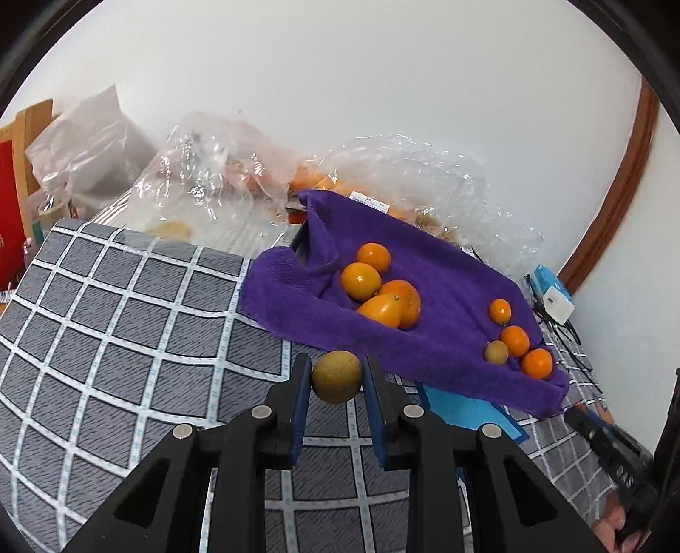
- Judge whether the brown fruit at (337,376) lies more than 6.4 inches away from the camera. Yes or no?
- no
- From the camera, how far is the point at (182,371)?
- 5.2 inches
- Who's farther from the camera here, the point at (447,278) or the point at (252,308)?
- the point at (447,278)
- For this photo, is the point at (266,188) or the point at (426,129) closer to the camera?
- the point at (266,188)
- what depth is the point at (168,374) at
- 5.0 inches
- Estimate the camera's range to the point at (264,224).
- 10.0 inches
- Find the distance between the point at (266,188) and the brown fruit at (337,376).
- 9.0 inches
